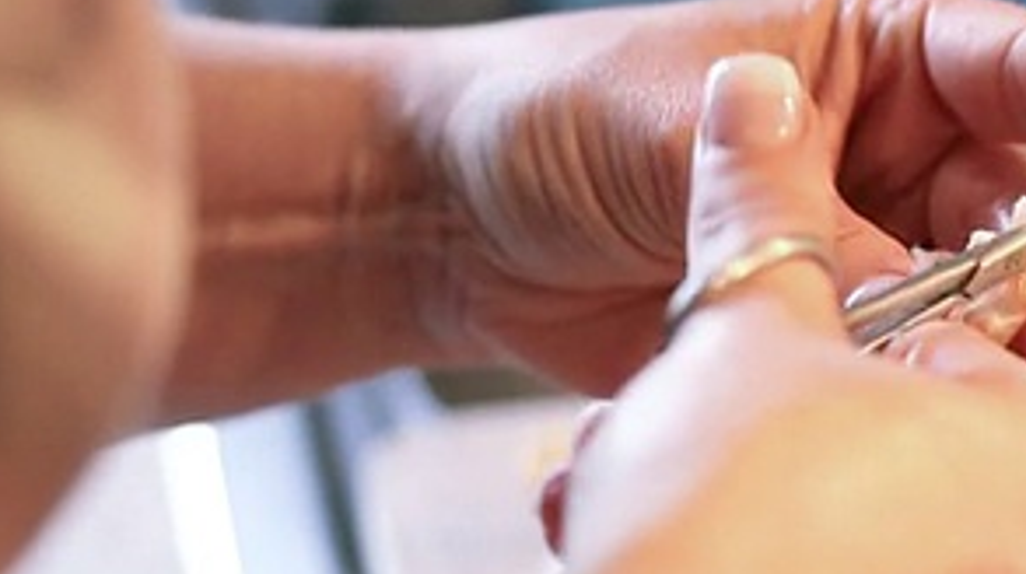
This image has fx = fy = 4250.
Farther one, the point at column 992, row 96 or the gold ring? the point at column 992, row 96
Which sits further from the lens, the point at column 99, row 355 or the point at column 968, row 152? the point at column 968, row 152
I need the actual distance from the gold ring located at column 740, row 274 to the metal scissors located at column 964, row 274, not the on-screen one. 7.7 cm
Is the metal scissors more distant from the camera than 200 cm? no
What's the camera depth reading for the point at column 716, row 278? 61.9 cm
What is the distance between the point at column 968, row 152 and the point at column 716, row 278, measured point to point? 15.1 cm
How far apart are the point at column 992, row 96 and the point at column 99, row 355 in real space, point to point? 22.8 cm
